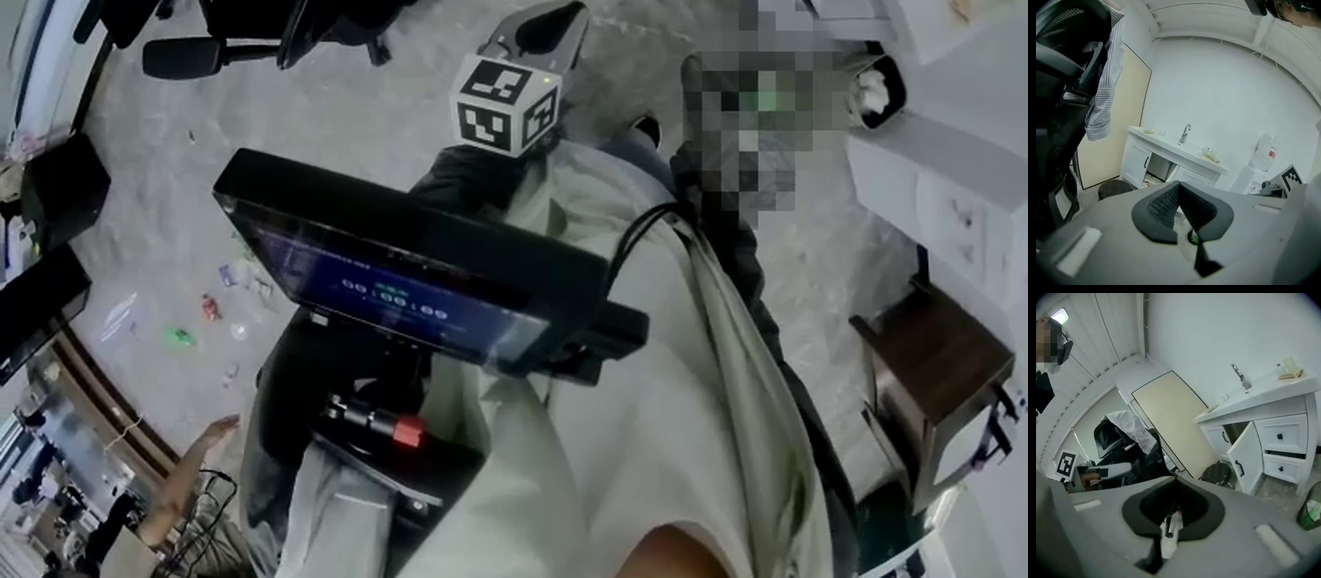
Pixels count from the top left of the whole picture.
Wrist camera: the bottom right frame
Distance (the spot at (1229,414), the black round stool near (1217,474)) (cm):
59.3
the spot at (1229,414) z distance from camera (cm):
51.4
the spot at (1202,382) or the black round stool near (1217,474) farther away:
spot at (1202,382)
spatial distance the spot at (1210,417) to the spot at (1140,478) (cm):
70.2
estimated depth of the spot at (1167,441) (cm):
120.9
